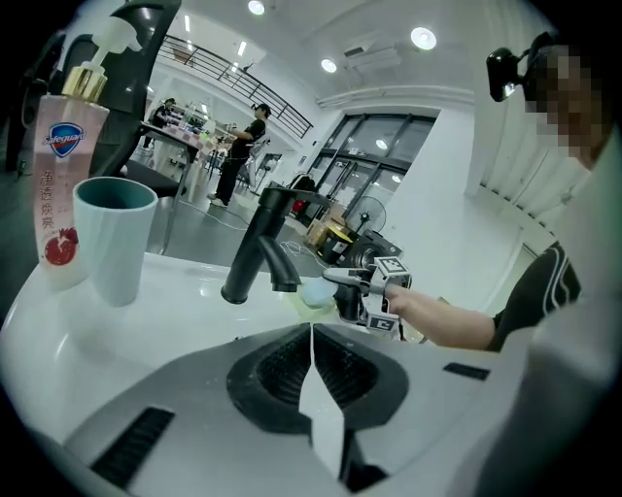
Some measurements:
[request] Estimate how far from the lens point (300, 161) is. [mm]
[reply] Approx. 5323 mm.
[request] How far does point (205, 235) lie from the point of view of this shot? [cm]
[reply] Approx. 122.6 cm.
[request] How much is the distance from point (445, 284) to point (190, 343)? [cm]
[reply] Approx. 295.1 cm.
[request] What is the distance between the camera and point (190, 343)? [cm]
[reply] Approx. 14.5 cm.
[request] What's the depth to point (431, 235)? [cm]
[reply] Approx. 213.5 cm.
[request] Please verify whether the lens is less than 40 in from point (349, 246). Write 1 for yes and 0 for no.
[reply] 0
